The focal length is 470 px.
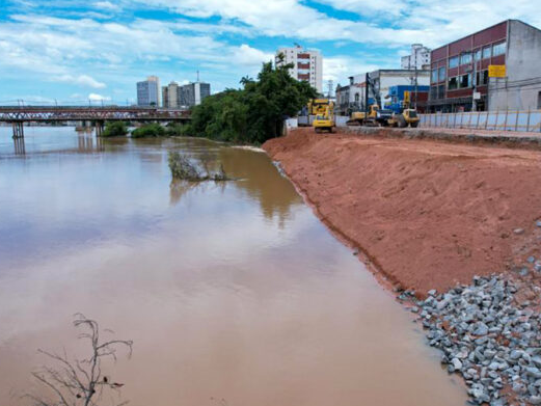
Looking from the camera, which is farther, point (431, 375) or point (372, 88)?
point (372, 88)

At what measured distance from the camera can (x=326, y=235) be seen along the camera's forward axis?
1558 cm

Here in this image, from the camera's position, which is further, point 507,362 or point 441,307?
point 441,307

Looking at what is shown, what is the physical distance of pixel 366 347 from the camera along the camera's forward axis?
800 cm

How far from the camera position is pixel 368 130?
39.7 m

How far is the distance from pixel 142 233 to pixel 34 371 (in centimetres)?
849

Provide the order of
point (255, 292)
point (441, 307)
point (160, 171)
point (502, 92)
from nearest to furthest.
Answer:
point (441, 307) < point (255, 292) < point (160, 171) < point (502, 92)

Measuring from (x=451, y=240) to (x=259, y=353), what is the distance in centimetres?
571

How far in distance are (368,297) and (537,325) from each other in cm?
368

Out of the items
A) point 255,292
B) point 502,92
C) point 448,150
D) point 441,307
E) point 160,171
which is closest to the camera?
point 441,307

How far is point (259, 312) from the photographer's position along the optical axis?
9.39 metres

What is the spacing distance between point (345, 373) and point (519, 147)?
704 inches

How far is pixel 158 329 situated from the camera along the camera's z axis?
28.6 ft

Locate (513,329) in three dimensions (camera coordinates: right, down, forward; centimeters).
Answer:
(376, 196, 715)

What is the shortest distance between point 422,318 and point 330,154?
23.0 metres

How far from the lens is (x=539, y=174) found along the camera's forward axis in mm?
11556

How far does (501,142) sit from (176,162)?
18.3m

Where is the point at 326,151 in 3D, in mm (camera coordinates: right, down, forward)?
(3986, -3682, 32945)

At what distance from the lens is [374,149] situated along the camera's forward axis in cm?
2468

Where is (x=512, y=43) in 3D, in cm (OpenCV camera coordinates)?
(2479, -1638, 4708)

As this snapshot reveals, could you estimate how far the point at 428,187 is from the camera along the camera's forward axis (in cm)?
1515

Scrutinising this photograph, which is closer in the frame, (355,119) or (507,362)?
(507,362)

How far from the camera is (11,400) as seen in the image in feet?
22.0
